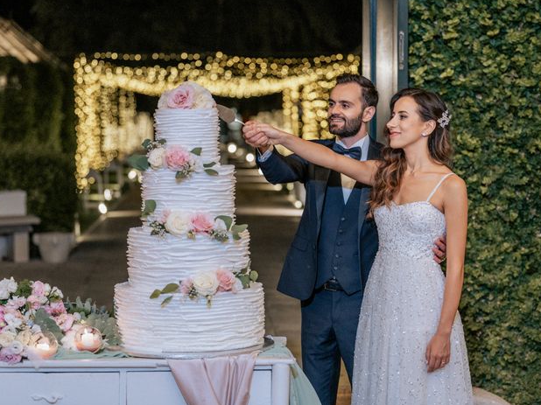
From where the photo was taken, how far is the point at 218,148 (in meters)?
4.90

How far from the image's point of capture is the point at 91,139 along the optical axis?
23.8 meters

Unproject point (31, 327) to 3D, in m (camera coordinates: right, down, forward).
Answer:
(-1.06, 0.56, 4.82)

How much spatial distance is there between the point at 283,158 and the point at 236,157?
6132cm

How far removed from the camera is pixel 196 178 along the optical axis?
4661 mm

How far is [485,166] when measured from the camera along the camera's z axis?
6.84 meters

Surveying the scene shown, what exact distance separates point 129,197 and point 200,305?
24596mm

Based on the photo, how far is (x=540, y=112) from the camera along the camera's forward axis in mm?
6854

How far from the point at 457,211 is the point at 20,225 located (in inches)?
446

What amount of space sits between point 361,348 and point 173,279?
3.55ft

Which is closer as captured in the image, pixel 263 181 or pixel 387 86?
pixel 387 86

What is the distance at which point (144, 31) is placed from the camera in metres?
6.10

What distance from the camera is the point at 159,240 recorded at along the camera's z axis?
4.62 meters

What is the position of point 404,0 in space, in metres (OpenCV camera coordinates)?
(0.83, -1.25, 6.66)

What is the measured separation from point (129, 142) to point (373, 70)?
42.8m

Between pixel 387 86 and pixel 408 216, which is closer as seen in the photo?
pixel 408 216

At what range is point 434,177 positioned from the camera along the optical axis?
487 cm

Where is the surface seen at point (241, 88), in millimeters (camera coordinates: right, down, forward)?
(-950, -3685, 34964)

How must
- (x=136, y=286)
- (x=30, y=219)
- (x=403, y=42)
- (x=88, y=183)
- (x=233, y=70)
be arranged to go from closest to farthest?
(x=136, y=286) < (x=403, y=42) < (x=30, y=219) < (x=88, y=183) < (x=233, y=70)

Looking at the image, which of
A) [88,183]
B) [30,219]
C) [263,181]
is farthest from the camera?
[263,181]

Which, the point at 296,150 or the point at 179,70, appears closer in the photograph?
the point at 296,150

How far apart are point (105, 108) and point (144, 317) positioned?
24453mm

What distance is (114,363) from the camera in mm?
4526
